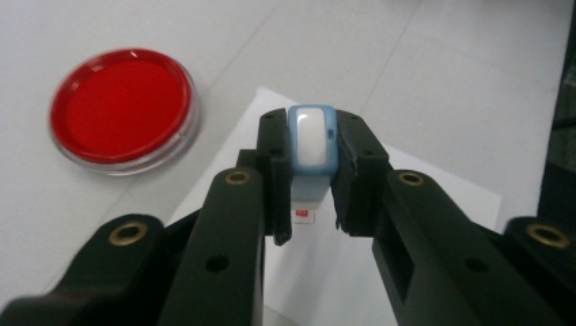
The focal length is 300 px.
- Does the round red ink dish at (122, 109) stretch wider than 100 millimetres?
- no
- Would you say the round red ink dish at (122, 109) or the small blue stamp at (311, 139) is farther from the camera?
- Comparing how far the round red ink dish at (122, 109) and the small blue stamp at (311, 139) are from the camera, the farther is the round red ink dish.
